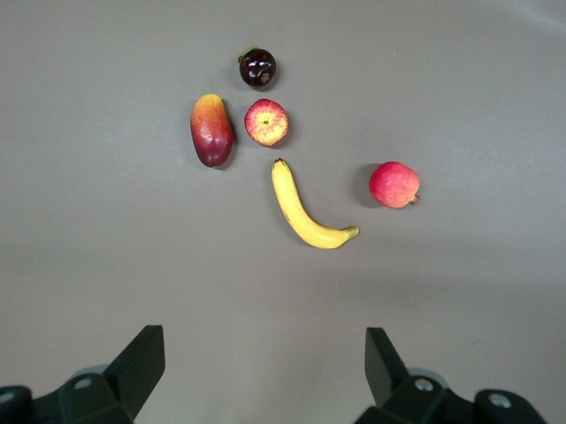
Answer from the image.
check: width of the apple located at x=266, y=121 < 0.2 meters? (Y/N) Y
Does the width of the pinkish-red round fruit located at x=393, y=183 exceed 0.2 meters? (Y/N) N
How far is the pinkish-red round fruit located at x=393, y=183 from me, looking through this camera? 0.543 meters
